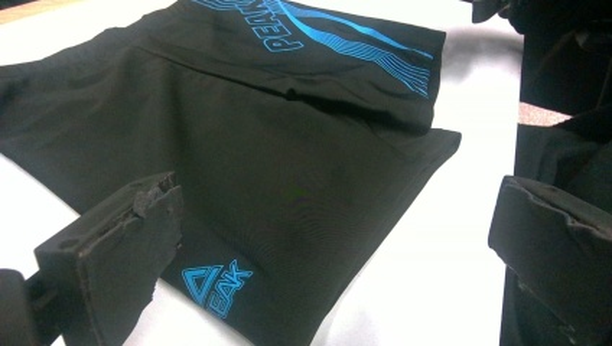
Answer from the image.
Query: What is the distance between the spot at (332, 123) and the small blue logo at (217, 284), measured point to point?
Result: My estimate is 14.6 cm.
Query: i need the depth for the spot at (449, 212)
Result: Roughly 20.3 cm.
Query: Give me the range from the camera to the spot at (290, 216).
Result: Estimated at 18.5 cm.
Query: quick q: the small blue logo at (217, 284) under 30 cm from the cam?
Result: yep
